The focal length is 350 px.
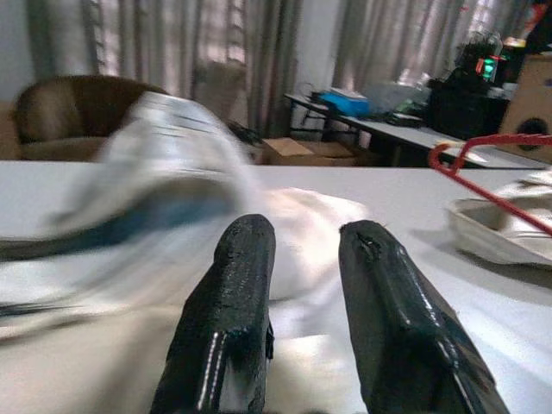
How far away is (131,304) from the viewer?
6.89 inches

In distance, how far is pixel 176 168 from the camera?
6.97 inches

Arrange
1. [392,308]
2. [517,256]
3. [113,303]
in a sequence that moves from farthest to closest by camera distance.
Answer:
[517,256] > [113,303] > [392,308]

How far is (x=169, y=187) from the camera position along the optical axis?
0.622 feet

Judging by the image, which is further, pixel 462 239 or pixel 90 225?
pixel 462 239

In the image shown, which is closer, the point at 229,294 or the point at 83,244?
the point at 229,294

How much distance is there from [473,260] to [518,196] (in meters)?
0.11

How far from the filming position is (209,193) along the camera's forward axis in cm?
20.8

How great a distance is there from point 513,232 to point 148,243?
439 mm

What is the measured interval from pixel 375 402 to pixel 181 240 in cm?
16.0

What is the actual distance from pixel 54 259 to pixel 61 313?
50 millimetres

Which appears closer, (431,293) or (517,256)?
(431,293)

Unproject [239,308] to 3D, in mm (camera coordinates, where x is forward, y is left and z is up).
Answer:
(63, 7, -18)

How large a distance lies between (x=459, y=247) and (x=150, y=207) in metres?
0.42

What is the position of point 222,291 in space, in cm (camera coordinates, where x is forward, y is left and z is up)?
(6.7, 1.1, -1.5)

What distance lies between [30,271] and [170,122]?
0.338ft

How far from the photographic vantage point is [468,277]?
41.5 centimetres

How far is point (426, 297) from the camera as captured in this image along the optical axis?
2.60 inches

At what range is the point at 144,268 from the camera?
19.3 cm

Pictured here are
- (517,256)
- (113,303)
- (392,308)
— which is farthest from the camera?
(517,256)

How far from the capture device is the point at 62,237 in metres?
0.19

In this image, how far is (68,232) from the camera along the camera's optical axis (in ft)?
0.62

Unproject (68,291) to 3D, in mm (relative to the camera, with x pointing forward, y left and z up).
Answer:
(168, 101, -39)
